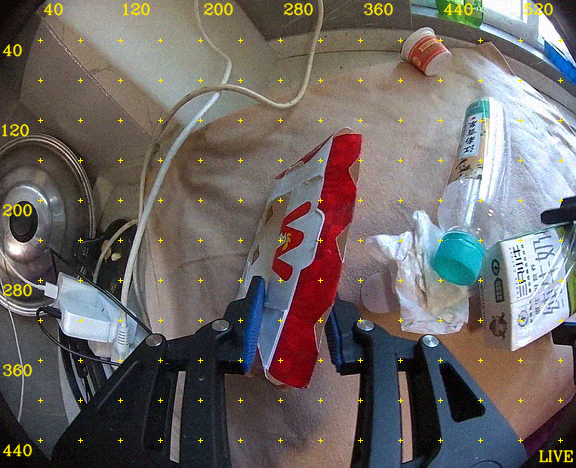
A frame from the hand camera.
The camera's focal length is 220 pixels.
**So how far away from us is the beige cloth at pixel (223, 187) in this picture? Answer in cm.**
roughly 22.0 cm

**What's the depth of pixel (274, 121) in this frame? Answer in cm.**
roughly 23.0 cm

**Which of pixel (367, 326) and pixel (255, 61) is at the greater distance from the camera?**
pixel (255, 61)

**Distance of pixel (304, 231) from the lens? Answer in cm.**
roughly 11.0 cm

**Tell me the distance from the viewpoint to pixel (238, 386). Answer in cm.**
roughly 14.1 cm

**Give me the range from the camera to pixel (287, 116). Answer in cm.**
roughly 23.1 cm

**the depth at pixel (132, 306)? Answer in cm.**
roughly 19.2 cm

